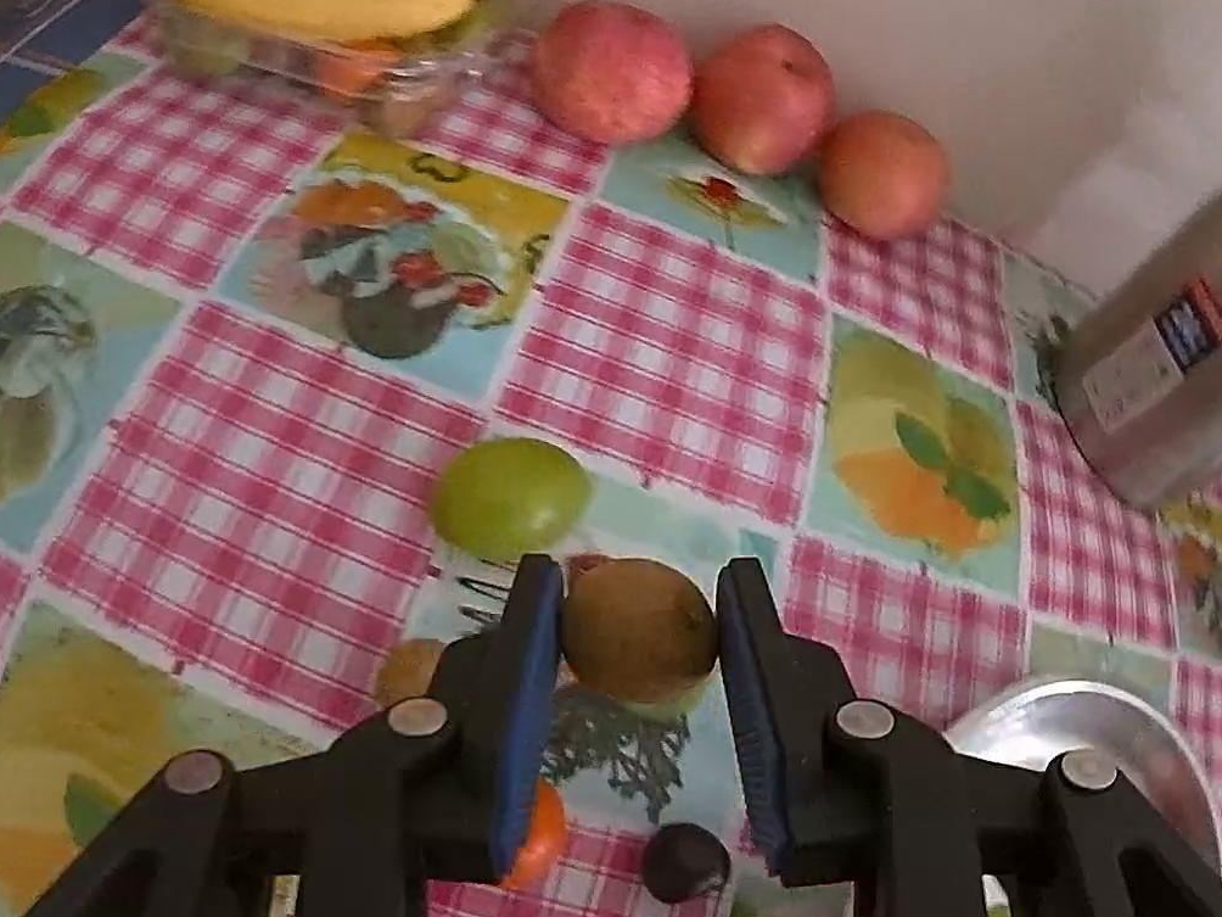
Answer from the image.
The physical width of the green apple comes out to 5 cm.
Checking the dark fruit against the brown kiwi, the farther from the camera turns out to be the dark fruit.
